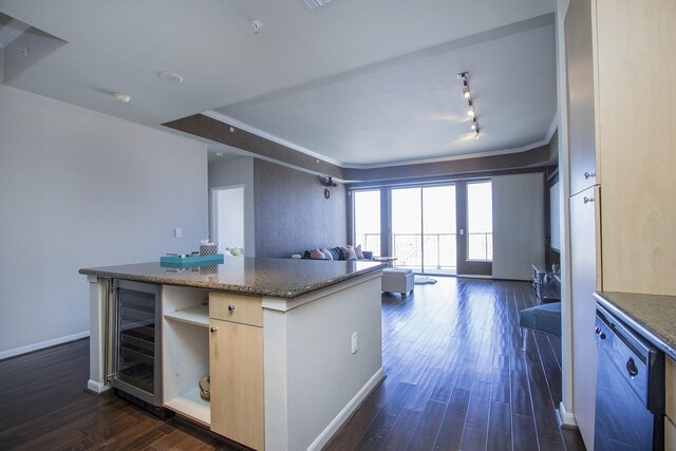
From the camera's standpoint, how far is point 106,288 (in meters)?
2.22

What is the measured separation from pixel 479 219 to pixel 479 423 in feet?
20.1

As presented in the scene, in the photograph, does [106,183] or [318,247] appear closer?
[106,183]

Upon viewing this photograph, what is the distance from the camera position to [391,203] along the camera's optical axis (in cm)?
836

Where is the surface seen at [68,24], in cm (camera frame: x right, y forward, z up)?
(-179, 205, 133)

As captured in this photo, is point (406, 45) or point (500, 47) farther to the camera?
point (500, 47)

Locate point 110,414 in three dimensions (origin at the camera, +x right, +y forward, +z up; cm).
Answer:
(-146, 199, -121)

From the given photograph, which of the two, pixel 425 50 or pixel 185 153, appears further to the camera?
pixel 185 153

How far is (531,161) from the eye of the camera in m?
6.30

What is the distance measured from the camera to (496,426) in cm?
185

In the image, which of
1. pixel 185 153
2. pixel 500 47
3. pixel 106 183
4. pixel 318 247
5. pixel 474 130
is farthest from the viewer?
pixel 318 247

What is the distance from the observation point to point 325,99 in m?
3.97

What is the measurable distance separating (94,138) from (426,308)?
4.69m

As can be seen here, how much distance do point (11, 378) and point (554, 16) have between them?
16.3 ft

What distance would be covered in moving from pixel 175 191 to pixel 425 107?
359cm

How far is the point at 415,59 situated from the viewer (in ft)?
9.69

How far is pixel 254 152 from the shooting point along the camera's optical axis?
16.9 feet

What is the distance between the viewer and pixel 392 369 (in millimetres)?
2631

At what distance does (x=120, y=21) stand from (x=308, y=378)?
2.52m

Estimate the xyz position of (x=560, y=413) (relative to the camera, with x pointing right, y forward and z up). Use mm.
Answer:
(1359, 1894, -1149)

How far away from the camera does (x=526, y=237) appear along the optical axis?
6.65 m

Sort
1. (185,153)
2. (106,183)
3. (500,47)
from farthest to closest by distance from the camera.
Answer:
(185,153)
(106,183)
(500,47)

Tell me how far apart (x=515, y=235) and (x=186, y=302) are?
6.78 m
